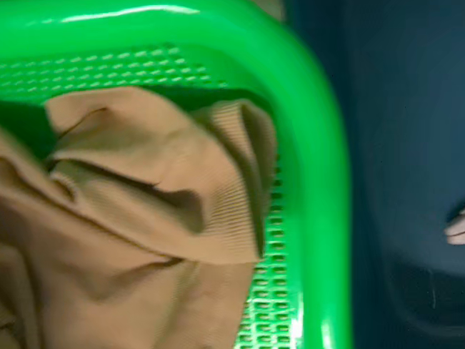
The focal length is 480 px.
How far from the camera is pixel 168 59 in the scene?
0.21 m

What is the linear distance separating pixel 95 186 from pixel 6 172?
5.0cm

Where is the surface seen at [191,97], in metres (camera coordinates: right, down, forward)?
(-0.018, -0.033, 0.247)

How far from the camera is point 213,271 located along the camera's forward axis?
10.79 inches

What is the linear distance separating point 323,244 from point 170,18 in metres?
0.09

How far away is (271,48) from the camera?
164mm

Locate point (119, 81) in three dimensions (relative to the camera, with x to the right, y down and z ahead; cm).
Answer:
(-5.0, -3.8, 24.2)

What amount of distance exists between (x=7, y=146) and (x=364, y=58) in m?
0.18

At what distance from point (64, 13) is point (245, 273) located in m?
0.15

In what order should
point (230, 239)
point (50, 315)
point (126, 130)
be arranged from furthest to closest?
point (50, 315), point (126, 130), point (230, 239)

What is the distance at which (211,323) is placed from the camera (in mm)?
283

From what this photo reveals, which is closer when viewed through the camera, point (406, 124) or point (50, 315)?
point (406, 124)

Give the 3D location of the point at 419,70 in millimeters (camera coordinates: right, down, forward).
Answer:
(91, -46, 231)

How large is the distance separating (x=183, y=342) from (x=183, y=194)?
94mm

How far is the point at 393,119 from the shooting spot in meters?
0.24

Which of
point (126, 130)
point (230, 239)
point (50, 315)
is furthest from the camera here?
point (50, 315)

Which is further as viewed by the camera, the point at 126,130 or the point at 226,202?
the point at 126,130

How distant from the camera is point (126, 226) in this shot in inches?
9.98

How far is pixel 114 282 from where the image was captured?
279 mm

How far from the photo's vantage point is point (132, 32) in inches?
7.46

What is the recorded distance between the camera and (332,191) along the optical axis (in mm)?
160

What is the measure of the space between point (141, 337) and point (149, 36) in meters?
0.16

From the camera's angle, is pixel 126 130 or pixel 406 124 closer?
pixel 406 124
